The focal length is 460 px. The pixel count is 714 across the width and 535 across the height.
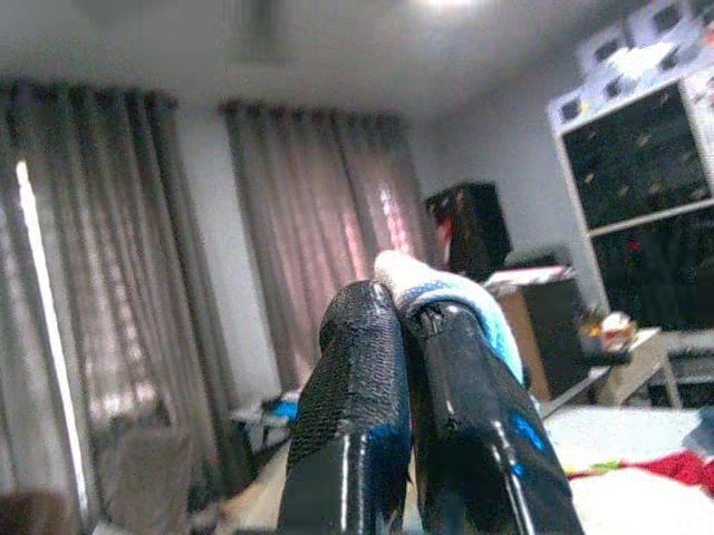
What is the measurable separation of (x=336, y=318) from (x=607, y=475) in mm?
756

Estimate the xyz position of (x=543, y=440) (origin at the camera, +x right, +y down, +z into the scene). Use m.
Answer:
(0.024, 0.023, 0.061)

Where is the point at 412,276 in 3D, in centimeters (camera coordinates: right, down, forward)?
(1.1, 0.2, 10.0)

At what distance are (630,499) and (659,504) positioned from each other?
3.2cm

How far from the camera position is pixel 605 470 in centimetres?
82.4

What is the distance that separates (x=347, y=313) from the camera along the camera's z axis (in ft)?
0.26

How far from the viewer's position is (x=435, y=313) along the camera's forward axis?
81 mm

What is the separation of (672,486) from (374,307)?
0.73 metres

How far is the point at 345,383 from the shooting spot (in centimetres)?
6.4

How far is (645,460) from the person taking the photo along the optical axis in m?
0.85

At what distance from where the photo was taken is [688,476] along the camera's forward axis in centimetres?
70.2

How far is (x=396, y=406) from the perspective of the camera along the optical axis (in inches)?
2.42

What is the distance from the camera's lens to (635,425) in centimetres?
100.8

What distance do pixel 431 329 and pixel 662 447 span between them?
1049 millimetres

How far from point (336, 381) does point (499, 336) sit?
0.05 meters

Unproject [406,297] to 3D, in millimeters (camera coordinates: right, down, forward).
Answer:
(9, 5, 87)

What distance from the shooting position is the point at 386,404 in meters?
0.06
